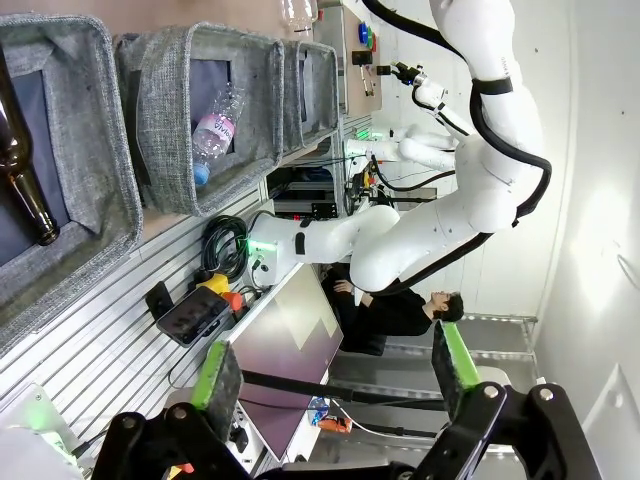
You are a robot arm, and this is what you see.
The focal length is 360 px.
Find the depth of the spot at (73, 359). No need to be exact. Don't use digits.
Answer:
forty-four centimetres
What's the 3D distance the spot at (181, 278) to the spot at (518, 345)? No need to be exact. Don't use digits.
Answer:
three hundred seventy-eight centimetres
How much further from the camera does the spot at (518, 345) appear to be than the spot at (78, 333)? No need to be exact. Don't use digits.
Answer:
two hundred ninety-eight centimetres
Identify the one closer to the camera: the spot at (267, 159) or the spot at (355, 85).
Answer:
the spot at (267, 159)
